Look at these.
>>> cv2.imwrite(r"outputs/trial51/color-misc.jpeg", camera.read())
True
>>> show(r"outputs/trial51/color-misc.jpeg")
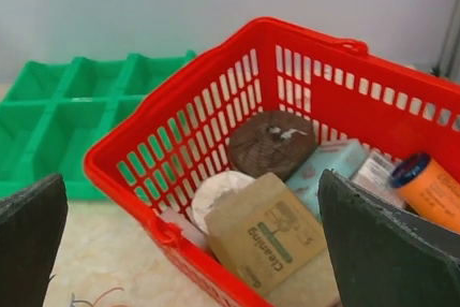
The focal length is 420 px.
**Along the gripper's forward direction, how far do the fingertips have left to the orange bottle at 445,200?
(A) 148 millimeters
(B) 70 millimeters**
(A) 148 millimeters

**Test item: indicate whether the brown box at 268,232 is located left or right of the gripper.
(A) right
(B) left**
(A) right

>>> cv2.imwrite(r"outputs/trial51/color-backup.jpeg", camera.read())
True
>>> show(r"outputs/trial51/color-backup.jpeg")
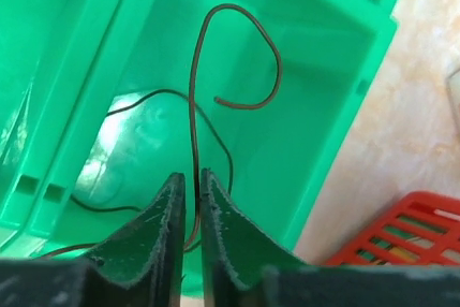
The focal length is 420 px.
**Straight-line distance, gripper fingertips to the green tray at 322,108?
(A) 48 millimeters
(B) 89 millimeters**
(B) 89 millimeters

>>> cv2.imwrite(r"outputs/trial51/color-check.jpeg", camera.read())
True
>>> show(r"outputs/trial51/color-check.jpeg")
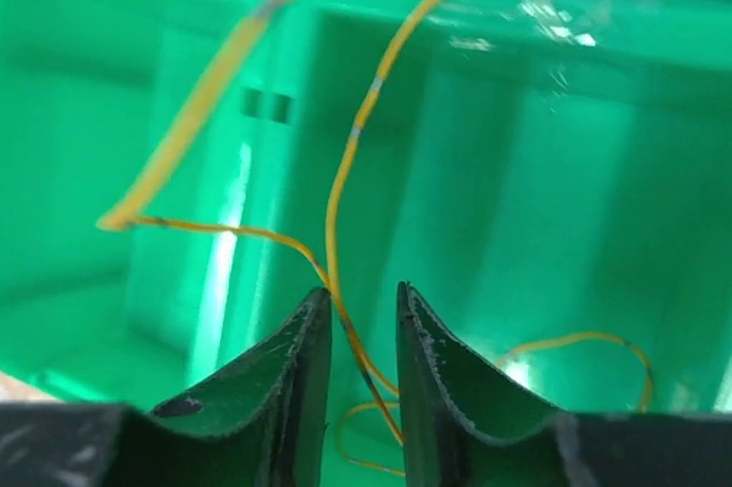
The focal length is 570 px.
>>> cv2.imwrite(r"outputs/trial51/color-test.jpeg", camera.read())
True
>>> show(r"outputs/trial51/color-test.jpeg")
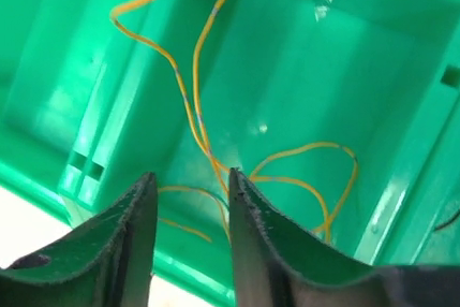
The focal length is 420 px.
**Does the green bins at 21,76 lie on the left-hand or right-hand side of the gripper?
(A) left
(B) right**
(A) left

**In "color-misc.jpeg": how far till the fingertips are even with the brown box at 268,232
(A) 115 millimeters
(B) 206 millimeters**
(A) 115 millimeters

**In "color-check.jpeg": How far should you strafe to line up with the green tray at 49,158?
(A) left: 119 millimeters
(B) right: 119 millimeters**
(A) left: 119 millimeters

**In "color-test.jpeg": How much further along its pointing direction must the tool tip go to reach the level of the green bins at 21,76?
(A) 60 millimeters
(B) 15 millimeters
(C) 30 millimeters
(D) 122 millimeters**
(D) 122 millimeters

